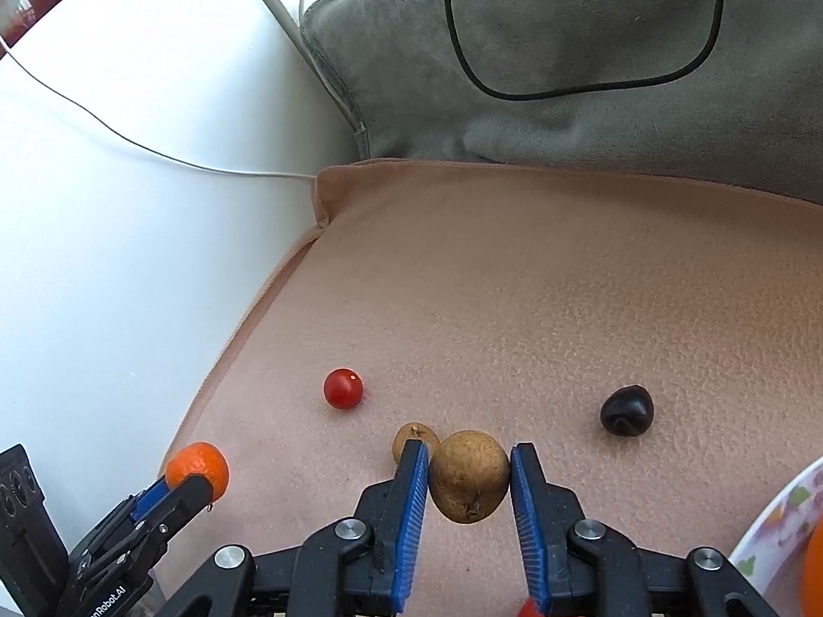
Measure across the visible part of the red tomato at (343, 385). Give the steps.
True size: about 2.5 cm
Edge pixels: (343, 368), (343, 409)
Size in the image = 409 - 368 = 41 px
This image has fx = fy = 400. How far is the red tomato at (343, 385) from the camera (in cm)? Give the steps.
Distance from the camera = focal length * true size / size in the image = 400 * 2.5 / 41 = 24.4 cm
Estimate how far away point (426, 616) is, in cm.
16.0
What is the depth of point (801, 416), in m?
0.14
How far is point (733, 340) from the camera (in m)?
0.17
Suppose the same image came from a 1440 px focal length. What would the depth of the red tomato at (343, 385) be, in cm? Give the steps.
Distance from the camera = focal length * true size / size in the image = 1440 * 2.5 / 41 = 87.8 cm
